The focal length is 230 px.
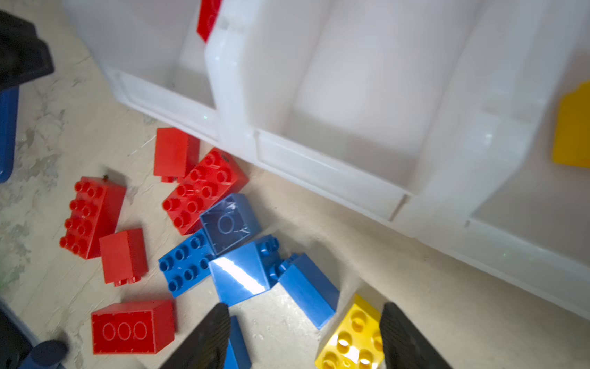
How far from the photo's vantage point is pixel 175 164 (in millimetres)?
199

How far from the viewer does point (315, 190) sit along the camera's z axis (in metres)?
0.146

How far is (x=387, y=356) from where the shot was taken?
8.6cm

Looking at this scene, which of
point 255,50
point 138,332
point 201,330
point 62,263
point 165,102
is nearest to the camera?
point 201,330

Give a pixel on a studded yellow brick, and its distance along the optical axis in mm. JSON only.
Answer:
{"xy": [351, 344], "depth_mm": 148}

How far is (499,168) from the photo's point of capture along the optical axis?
8.3cm

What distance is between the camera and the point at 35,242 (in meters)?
0.262

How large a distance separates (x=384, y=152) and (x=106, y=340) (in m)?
0.263

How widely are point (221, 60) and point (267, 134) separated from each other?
43mm

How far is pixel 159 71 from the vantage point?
0.213 m

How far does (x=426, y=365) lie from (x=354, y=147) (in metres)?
0.130

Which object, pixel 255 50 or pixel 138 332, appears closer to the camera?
pixel 255 50

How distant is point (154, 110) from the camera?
18.1 cm

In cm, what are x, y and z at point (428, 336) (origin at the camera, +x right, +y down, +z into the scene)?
(9.0, 9.6, 15.3)

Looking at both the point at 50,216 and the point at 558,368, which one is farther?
the point at 50,216

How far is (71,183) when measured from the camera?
0.252 meters

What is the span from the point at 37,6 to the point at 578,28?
46.4 centimetres

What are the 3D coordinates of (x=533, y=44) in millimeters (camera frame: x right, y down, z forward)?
(86, -47, 80)
